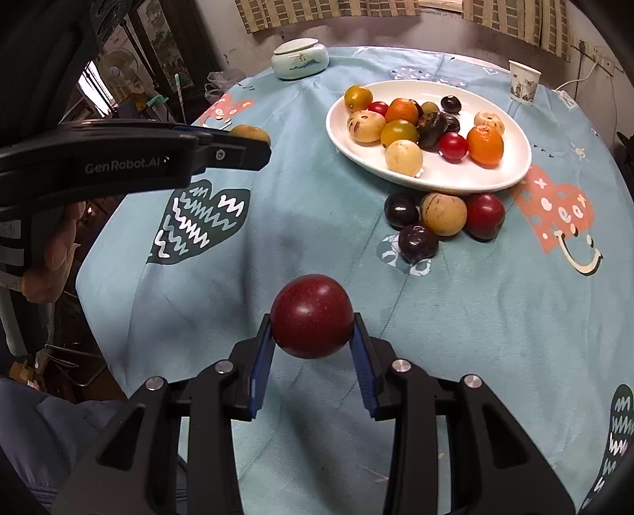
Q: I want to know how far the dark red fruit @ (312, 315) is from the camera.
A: 10.0cm or so.
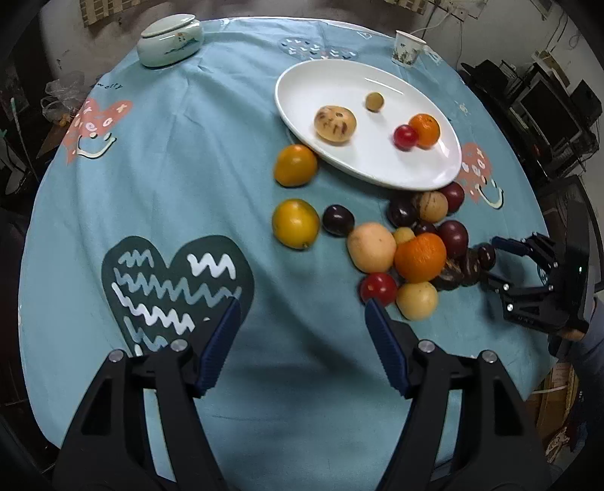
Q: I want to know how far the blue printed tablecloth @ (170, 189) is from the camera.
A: 19.8cm or so.
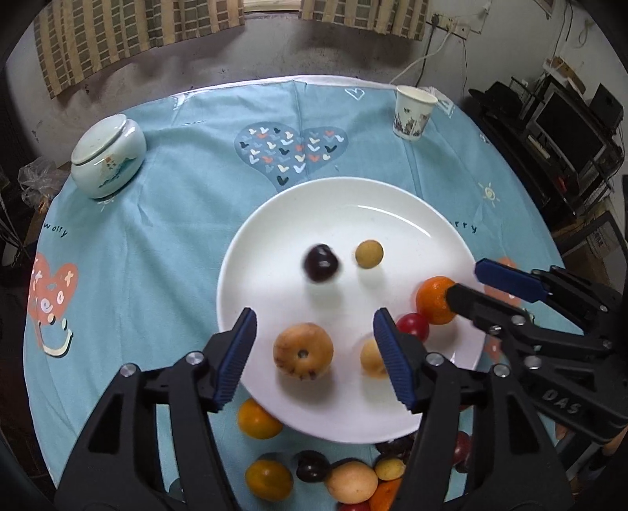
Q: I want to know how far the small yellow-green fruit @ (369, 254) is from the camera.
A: 22.0cm or so.
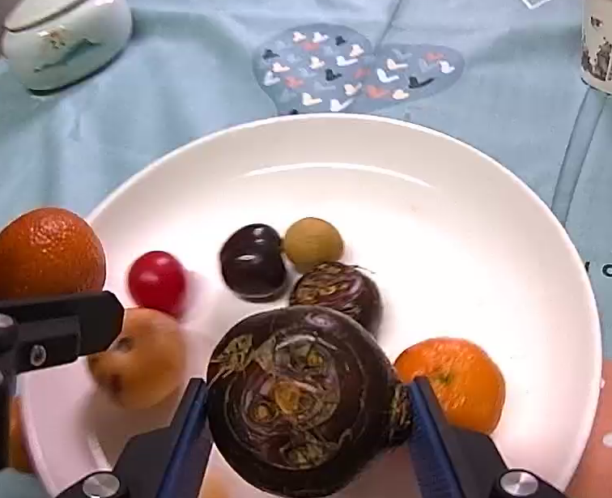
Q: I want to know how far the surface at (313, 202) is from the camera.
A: 27.2cm or so.
